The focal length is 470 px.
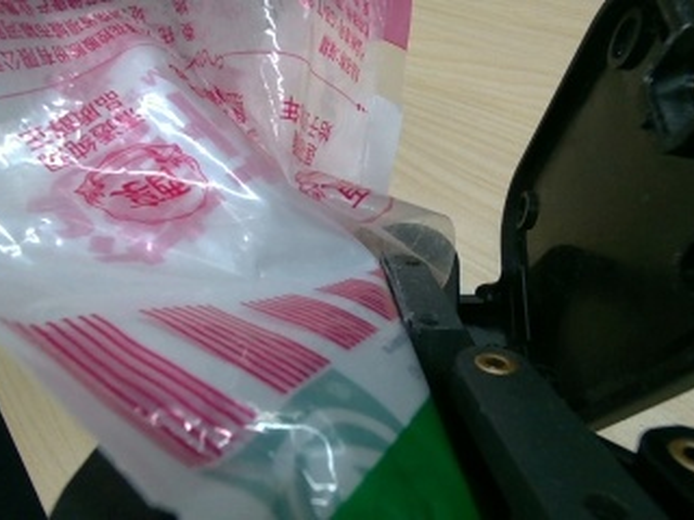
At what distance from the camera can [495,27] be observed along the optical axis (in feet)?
1.144

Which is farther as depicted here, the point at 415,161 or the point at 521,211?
the point at 415,161

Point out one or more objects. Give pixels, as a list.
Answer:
- clear film (194, 250)

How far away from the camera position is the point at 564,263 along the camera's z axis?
0.082m

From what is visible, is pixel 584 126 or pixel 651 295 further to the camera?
pixel 584 126

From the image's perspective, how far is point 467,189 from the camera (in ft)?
0.871

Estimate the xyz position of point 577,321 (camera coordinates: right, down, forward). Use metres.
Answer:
(0.036, 0.010, 0.075)

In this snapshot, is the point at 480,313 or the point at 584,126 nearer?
the point at 584,126

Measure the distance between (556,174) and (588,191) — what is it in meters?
0.014

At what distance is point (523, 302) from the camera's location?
9.7 cm

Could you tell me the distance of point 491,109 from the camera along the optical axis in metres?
0.299

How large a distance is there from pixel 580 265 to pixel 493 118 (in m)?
0.242

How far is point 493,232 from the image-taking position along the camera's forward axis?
245 millimetres

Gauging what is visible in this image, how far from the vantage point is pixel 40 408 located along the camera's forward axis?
0.766ft

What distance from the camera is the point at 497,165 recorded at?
0.271 m

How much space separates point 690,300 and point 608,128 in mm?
31

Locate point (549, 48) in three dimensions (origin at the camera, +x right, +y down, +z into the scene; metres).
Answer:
(0.137, -0.143, 0.323)
